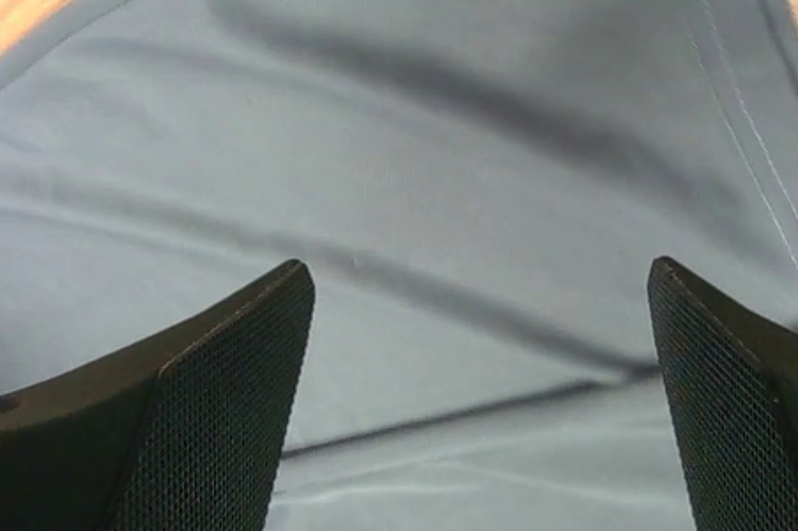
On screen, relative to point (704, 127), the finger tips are lower.
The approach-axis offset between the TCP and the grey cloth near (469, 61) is 3.1 in.
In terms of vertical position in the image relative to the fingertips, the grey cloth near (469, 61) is further up.
